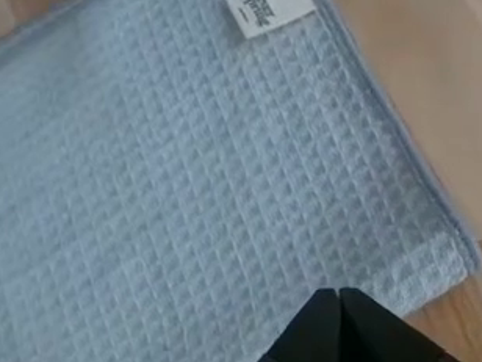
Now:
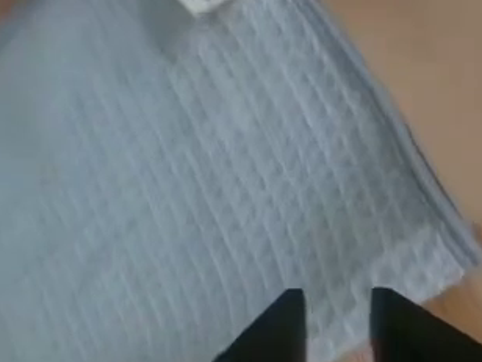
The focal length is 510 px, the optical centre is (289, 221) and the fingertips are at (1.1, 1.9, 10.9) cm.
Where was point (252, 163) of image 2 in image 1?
[281, 171]
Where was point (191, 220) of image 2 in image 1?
[219, 218]
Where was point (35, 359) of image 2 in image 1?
[41, 345]
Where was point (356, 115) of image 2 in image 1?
[378, 140]
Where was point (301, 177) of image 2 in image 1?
[324, 188]
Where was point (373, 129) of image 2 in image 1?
[394, 153]
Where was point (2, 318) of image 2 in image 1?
[7, 303]
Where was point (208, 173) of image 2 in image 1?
[239, 176]
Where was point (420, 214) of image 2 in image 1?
[437, 223]
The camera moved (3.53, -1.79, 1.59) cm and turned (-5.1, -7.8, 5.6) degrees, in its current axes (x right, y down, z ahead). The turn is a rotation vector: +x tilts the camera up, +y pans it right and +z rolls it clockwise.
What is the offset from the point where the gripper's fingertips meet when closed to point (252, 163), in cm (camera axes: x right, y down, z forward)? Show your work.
Match in image 1: (281, 171)
Lens distortion: small
Corrected for the turn = (281, 171) rotated by (5.1, 7.8, -5.6) degrees = (344, 122)
Disparity in x = 344 - 252 = 92 px
Pixels from centre = 344 - 289 = 55 px
Depth = (focal length * move right - pixels from centre * move ahead) / disparity = (510 * 3.53 - 55 * 1.59) / 92 = (1800.3 - 87.45) / 92 = 1712.85 / 92 = 18.6 cm
Right of the camera = (x - centre x) * depth / focal length = (252 - 289) * 18.6 / 510 = -1.3 cm
Down from the camera = (y - centre y) * depth / focal length = (163 - 221) * 18.6 / 510 = -2.1 cm
From the fingertips = (right, down, depth) - fingertips = (-1.3, -2.1, 18.6) - (1.1, 1.9, 10.9) = (-2.4, -4.0, 7.7) cm
Between the fingers? no
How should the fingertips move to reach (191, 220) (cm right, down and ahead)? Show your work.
Match in image 1: (219, 218)
Lens distortion: small
Corrected for the turn = (219, 218) rotated by (5.1, 7.8, -5.6) degrees = (286, 176)
Disparity in x = 286 - 191 = 95 px
Pixels from centre = 286 - 289 = -3 px
Depth = (focal length * move right - pixels from centre * move ahead) / disparity = (510 * 3.53 - (-3) * 1.59) / 95 = (1800.3 - (-4.77)) / 95 = 1805.07 / 95 = 19.0 cm
Right of the camera = (x - centre x) * depth / focal length = (191 - 289) * 19.0 / 510 = -3.7 cm
Down from the camera = (y - centre y) * depth / focal length = (220 - 221) * 19.0 / 510 = 0.0 cm
From the fingertips = (right, down, depth) - fingertips = (-3.7, 0.0, 19.0) - (1.1, 1.9, 10.9) = (-4.8, -1.9, 8.1) cm
Between the fingers? no
